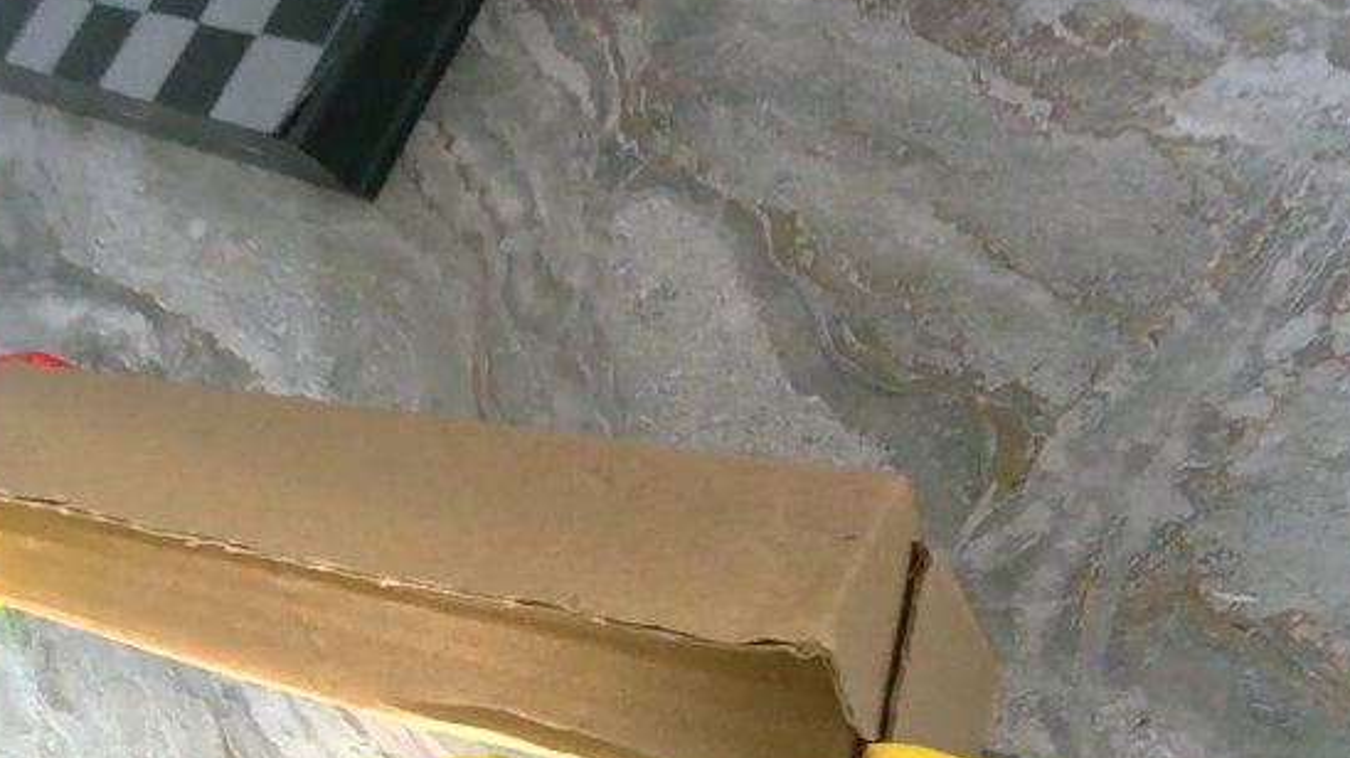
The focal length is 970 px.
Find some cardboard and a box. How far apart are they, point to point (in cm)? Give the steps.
Cardboard: pixel (700, 618), depth: about 10.8 cm
Box: pixel (262, 3), depth: about 39.1 cm
Difference across the image: about 26.2 cm
Depth difference = 39.1 - 10.8 = 28.3 cm
Straight-line distance = sqrt(difference across the image^2 + depth difference^2) = sqrt(26.2^2 + 28.3^2) = 38.6 cm
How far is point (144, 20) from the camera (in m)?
0.42
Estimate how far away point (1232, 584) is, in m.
0.23
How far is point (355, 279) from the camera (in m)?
0.38
